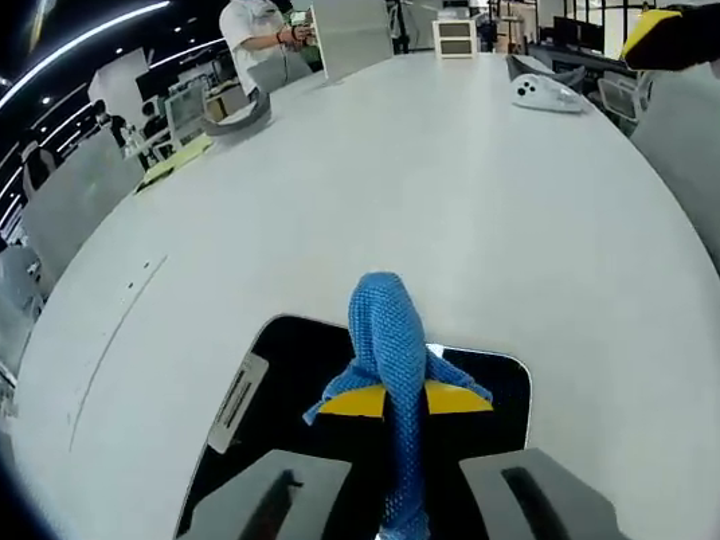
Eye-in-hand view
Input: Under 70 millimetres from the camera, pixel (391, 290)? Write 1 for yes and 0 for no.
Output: 0
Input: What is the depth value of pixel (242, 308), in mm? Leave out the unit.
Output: 203
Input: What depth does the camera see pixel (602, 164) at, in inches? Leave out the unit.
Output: 8.8
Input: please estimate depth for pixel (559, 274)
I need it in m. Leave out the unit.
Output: 0.154
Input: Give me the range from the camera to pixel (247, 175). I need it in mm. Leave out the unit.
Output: 380
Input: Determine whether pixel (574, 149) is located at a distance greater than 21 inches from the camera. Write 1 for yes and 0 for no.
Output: 0
